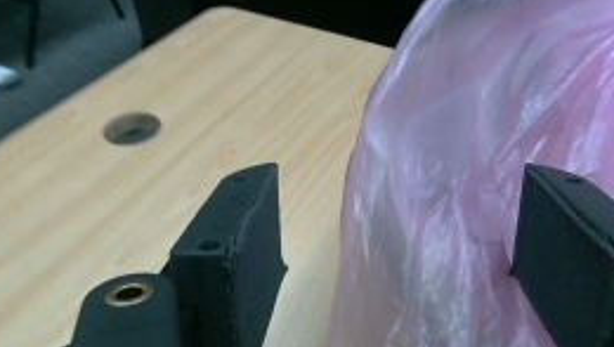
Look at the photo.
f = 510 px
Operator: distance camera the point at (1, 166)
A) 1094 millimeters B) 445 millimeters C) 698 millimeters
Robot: B)
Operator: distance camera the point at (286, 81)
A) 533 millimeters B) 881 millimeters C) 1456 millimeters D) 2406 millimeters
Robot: A)
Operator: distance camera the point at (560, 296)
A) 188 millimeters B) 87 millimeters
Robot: B)
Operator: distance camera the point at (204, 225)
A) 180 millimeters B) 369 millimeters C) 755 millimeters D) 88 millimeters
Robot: D)
